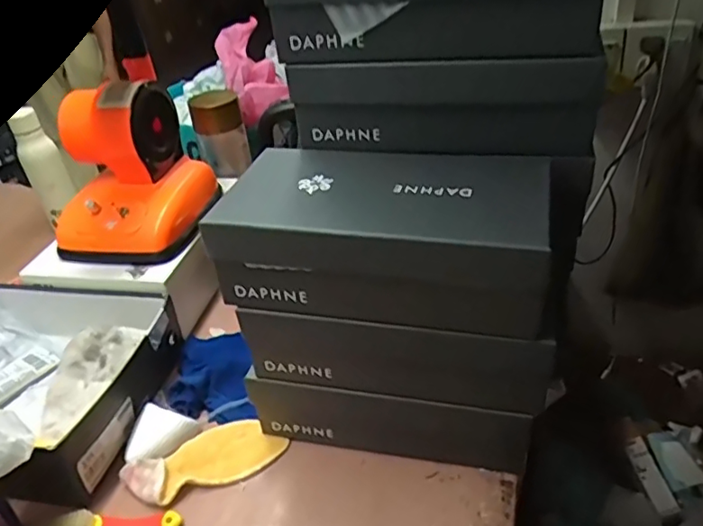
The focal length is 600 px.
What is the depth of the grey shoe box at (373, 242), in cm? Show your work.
Edge pixels: (199, 230), (575, 247)
True size ≈ 35.8 cm
Size in the image = sqrt((575 - 199)^2 + (247 - 230)^2) = 376 px
Distance from the camera = focal length * true size / size in the image = 600 * 35.8 / 376 = 57.1 cm
